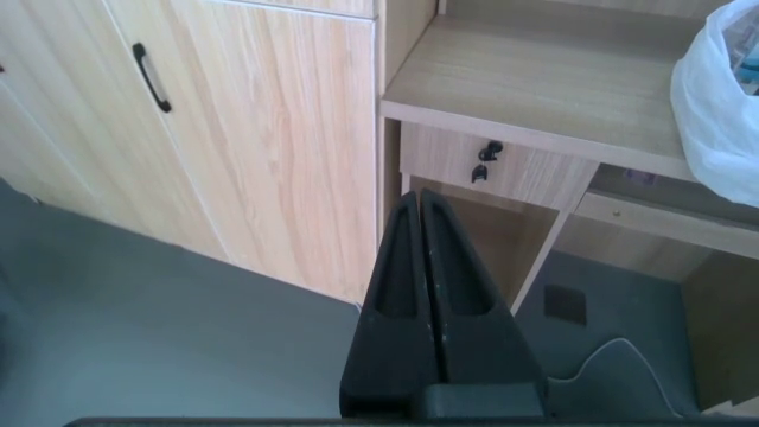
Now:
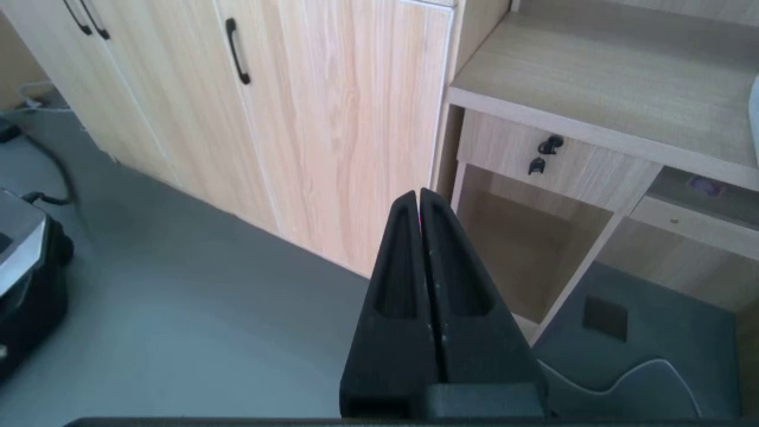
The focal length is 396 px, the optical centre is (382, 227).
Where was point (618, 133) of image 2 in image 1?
[553, 135]
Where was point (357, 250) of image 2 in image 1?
[312, 270]
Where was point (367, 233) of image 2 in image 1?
[320, 252]
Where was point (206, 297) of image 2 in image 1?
[156, 339]
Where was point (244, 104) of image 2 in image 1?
[169, 133]
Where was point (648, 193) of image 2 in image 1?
[588, 190]
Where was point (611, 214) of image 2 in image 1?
[557, 212]
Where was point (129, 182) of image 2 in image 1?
[56, 222]
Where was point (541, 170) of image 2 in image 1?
[484, 176]
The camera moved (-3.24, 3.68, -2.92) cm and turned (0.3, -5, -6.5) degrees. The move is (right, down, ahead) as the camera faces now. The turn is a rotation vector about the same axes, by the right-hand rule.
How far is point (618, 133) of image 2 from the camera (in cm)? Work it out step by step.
Same point in image 1: (553, 135)
Lens distortion: small
Without the rotation = (553, 135) rotated by (-0.3, 5, 6.5) degrees = (605, 156)
Parallax in y = 156 - 133 = 23 px
Pixels from centre = 156 - 227 = -71 px
Depth = (focal length · move down - pixels from centre · move ahead) / parallax = (396 · 3.68 - (-71) · (-2.92)) / 23 = (1457.28 - 207.32) / 23 = 1249.96 / 23 = 54.3 cm
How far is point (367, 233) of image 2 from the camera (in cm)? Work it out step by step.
Same point in image 1: (320, 252)
Lens distortion: small
Without the rotation = (320, 252) rotated by (-0.3, 5, 6.5) degrees = (352, 249)
Parallax in y = 249 - 233 = 16 px
Pixels from centre = 249 - 227 = 22 px
Depth = (focal length · move down - pixels from centre · move ahead) / parallax = (396 · 3.68 - 22 · (-2.92)) / 16 = (1457.28 - (-64.24)) / 16 = 1521.52 / 16 = 95.1 cm
